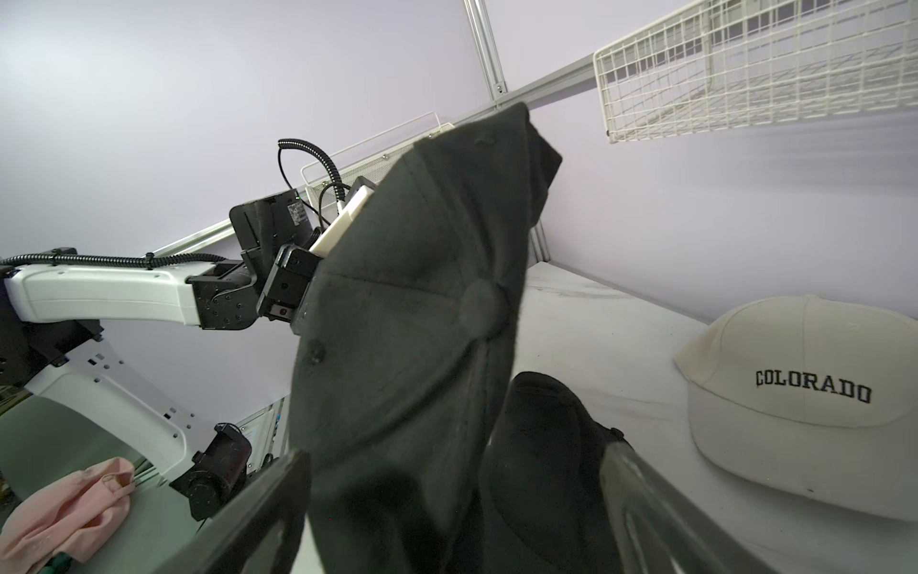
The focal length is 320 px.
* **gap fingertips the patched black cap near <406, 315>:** 4.9 centimetres.
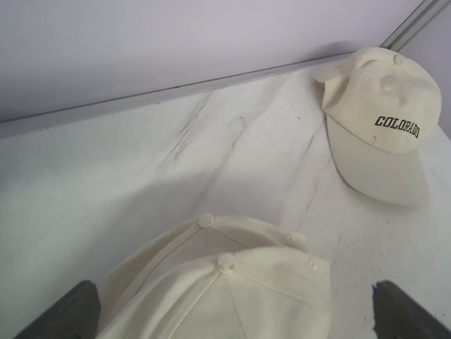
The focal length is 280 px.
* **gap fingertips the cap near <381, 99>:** 37.5 centimetres.
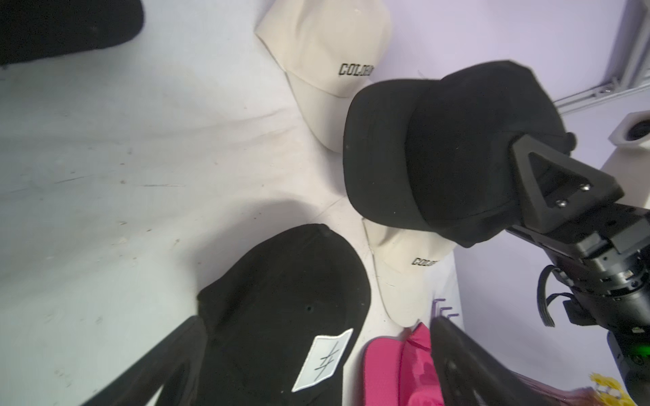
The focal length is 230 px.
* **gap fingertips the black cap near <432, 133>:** 21.9 centimetres.
